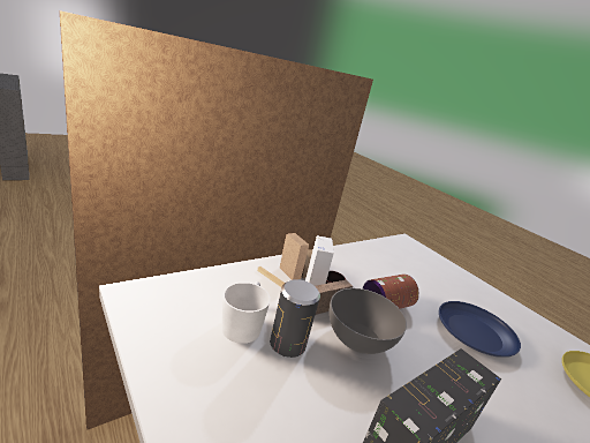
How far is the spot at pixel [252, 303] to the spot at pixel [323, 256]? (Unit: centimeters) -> 16.9
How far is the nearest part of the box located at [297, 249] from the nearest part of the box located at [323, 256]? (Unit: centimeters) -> 1.6
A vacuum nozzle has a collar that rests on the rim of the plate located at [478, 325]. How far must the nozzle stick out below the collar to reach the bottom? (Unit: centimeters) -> 1.8
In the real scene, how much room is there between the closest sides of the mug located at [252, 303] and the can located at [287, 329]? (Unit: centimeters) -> 1.6
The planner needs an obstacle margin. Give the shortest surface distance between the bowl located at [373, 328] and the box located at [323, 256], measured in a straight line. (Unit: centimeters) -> 4.8
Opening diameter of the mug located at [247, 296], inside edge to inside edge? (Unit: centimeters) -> 7.8
